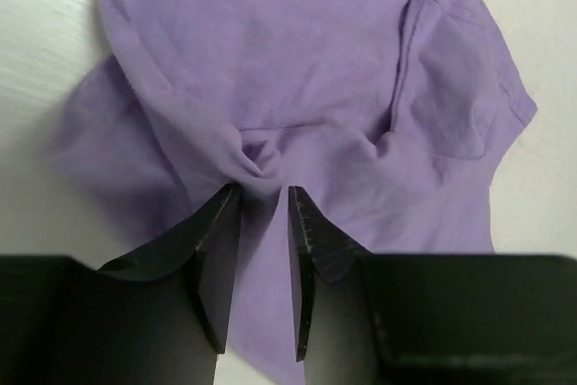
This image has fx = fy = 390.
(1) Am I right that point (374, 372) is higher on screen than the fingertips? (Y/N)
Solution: N
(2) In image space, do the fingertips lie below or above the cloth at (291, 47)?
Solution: below
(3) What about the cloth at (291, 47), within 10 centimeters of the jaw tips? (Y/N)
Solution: Y
